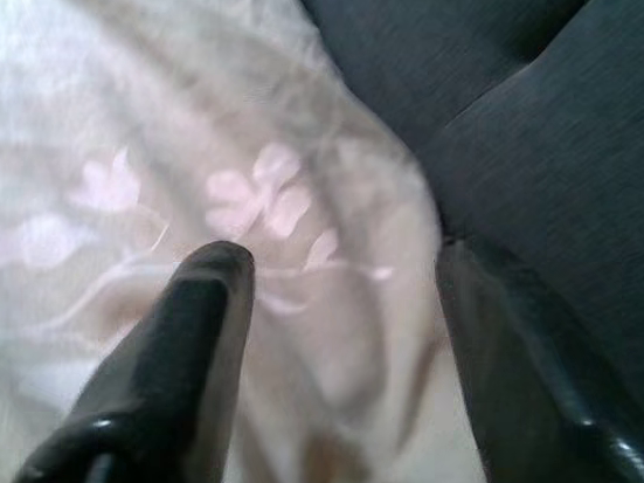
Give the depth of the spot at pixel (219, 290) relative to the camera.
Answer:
Approximately 73 millimetres.
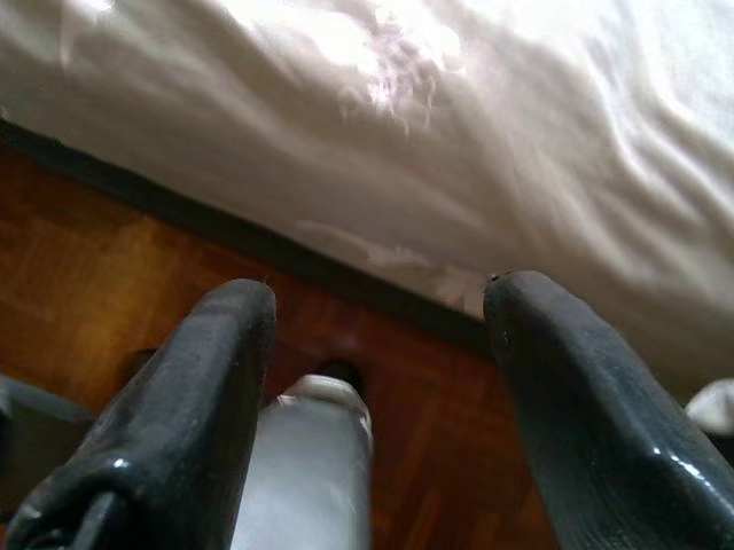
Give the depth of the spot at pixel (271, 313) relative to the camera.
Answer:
Approximately 97 millimetres.
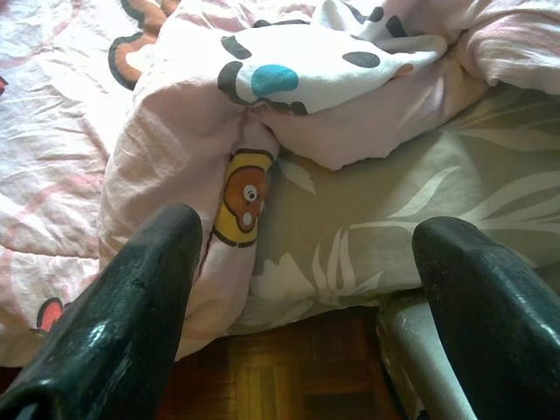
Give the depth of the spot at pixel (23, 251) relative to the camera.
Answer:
Approximately 298 millimetres.
